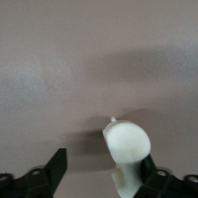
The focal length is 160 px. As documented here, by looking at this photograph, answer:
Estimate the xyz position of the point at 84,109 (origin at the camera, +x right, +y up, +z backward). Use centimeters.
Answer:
(-1.5, -1.1, -17.4)

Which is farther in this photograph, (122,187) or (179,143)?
(179,143)

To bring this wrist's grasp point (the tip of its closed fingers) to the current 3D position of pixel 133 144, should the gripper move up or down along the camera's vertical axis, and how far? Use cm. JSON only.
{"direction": "up", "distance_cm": 2.6}

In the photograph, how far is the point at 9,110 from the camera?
178 mm

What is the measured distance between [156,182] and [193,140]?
0.10 m

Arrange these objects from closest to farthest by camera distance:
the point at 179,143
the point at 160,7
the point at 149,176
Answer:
the point at 149,176
the point at 160,7
the point at 179,143

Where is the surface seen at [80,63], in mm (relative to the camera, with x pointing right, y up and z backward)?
(-18, 36, -166)

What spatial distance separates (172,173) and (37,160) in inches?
6.17

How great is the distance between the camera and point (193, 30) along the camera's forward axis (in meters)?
0.15

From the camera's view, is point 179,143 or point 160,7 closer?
point 160,7

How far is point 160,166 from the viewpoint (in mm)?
179

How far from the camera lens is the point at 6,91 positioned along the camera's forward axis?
0.17 m

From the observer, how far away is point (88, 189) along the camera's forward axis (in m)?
0.19

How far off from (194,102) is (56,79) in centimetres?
14.9

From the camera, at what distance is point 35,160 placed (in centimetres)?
18.6

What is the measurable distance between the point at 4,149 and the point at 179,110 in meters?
0.20

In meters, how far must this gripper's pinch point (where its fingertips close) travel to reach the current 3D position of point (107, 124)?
0.04

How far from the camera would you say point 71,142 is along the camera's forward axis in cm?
18.1

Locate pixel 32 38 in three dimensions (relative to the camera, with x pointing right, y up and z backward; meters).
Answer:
(-0.066, 0.061, -0.165)

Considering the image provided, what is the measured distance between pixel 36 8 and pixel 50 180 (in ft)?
0.51

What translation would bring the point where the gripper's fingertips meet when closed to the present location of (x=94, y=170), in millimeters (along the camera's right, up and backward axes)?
(-9, -19, -21)

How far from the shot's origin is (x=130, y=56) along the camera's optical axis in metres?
0.16

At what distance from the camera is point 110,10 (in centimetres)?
15.6

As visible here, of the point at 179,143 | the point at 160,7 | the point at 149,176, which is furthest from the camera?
the point at 179,143

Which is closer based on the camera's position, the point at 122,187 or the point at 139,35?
the point at 122,187

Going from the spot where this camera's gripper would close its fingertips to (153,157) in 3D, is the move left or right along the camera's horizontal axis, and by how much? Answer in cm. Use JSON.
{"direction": "right", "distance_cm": 5.8}

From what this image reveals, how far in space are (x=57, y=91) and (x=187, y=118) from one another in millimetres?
143
